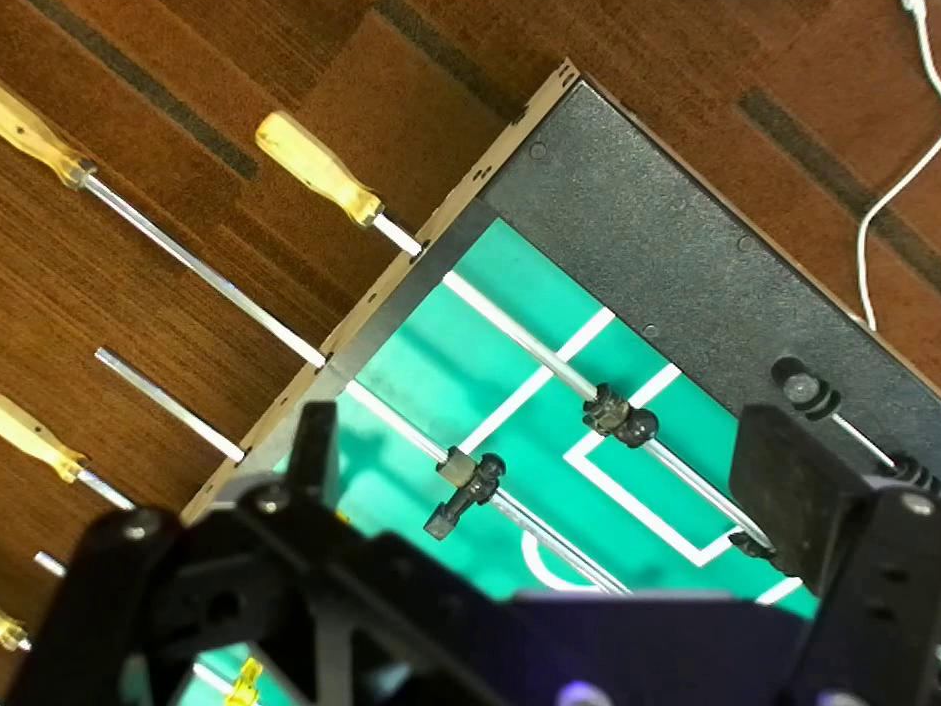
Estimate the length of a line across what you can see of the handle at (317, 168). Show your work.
Real size ≈ 12.3 cm
Edge pixels: (262, 121), (375, 217)
Size in the image = √((375 - 262)² + (217 - 121)²) = 148 px
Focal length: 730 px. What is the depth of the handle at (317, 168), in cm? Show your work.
Depth = focal length · real size / size in the image = 730 · 12.3 / 148 = 60.7 cm
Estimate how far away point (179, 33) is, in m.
1.433
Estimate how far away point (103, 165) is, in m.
1.573
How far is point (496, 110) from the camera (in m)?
1.383
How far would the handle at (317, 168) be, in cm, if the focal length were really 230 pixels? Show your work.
Depth = focal length · real size / size in the image = 230 · 12.3 / 148 = 19.1 cm
